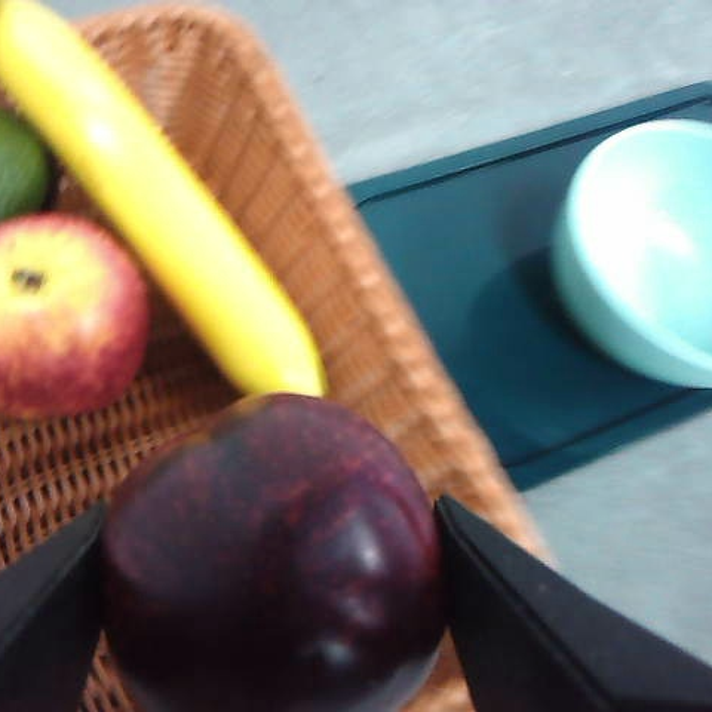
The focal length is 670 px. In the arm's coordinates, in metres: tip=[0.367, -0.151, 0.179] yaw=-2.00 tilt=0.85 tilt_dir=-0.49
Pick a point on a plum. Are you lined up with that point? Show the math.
Plum: at (275, 555)
Spot straight below the gripper: (282, 519)
Offset right in the picture ~ -0.003 m
Offset up in the picture ~ -0.013 m
Picture right, in the arm's axes = (cos(yaw), sin(yaw)) = (cos(-2.00), sin(-2.00)) = (-0.416, -0.909)
Picture up, in the arm's axes = (-sin(yaw), cos(yaw)) = (0.909, -0.416)
Move = offset right * picture right + offset up * picture up = -0.003 * (-0.416, -0.909) + (-0.013) * (0.909, -0.416) = (-0.011, 0.008) m
New position = tip + move = (0.367, -0.151) + (-0.011, 0.008) = (0.356, -0.143) m
Length of the move = sqrt((-0.011)**2 + 0.008**2) = 0.014 m
Lined up (within 0.02 m)? 0.014 < 0.02, so yes
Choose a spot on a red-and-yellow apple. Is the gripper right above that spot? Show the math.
Red-and-yellow apple: at (45, 313)
Spot straight below the gripper: (282, 519)
Offset right in the picture ~ -0.070 m
Offset up in the picture ~ 0.081 m
Picture right, in the arm's axes = (cos(yaw), sin(yaw)) = (cos(-2.00), sin(-2.00)) = (-0.416, -0.909)
Picture up, in the arm's axes = (-sin(yaw), cos(yaw)) = (0.909, -0.416)
Move = offset right * picture right + offset up * picture up = -0.070 * (-0.416, -0.909) + 0.081 * (0.909, -0.416) = (0.103, 0.030) m
New position = tip + move = (0.367, -0.151) + (0.103, 0.030) = (0.470, -0.121) m
Length of the move = sqrt(0.103**2 + 0.030**2) = 0.107 m
Lined up (within 0.02 m)? 0.107 >= 0.02, so no
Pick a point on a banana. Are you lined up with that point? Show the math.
Banana: at (155, 221)
Spot straight below the gripper: (282, 519)
Offset right in the picture ~ -0.042 m
Offset up in the picture ~ 0.135 m
Picture right, in the arm's axes = (cos(yaw), sin(yaw)) = (cos(-2.00), sin(-2.00)) = (-0.416, -0.909)
Picture up, in the arm's axes = (-sin(yaw), cos(yaw)) = (0.909, -0.416)
Move = offset right * picture right + offset up * picture up = -0.042 * (-0.416, -0.909) + 0.135 * (0.909, -0.416) = (0.140, -0.018) m
New position = tip + move = (0.367, -0.151) + (0.140, -0.018) = (0.507, -0.169) m
Length of the move = sqrt(0.140**2 + (-0.018)**2) = 0.141 m
Lined up (within 0.02 m)? 0.141 >= 0.02, so no
